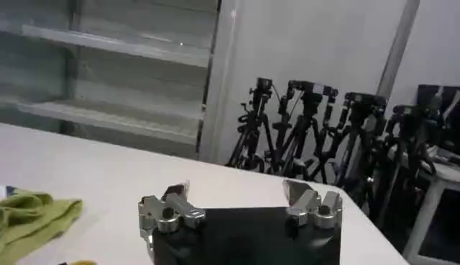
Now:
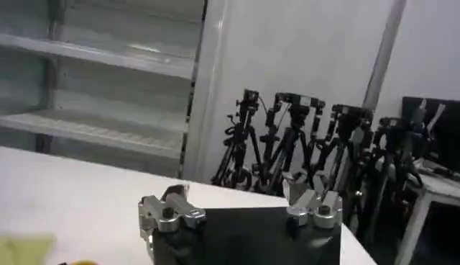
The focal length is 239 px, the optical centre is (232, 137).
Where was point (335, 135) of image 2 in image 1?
[347, 122]
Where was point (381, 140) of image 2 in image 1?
[394, 128]
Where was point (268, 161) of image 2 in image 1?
[280, 148]
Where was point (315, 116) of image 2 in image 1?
[328, 104]
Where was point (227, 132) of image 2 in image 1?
[240, 119]
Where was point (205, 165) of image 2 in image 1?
[219, 151]
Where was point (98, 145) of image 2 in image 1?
[117, 133]
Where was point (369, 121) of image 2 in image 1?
[382, 109]
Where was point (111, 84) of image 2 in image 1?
[128, 73]
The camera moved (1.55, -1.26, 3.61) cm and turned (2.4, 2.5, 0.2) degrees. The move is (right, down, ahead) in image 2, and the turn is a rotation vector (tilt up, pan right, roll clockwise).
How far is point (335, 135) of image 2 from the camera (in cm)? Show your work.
Same point in image 1: (347, 122)
Lens distortion: small
Without the rotation = (347, 122) rotated by (-2.4, -2.5, -0.2) degrees = (334, 132)
Disparity in y = 132 - 135 = -3 px, too small to triangulate
Depth: about 138.9 cm
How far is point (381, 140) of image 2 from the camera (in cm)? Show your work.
Same point in image 1: (394, 128)
Lens distortion: small
Without the rotation = (394, 128) rotated by (-2.4, -2.5, -0.2) degrees = (379, 138)
Disparity in x = 379 - 381 = -2 px, too small to triangulate
Depth: about 136.9 cm
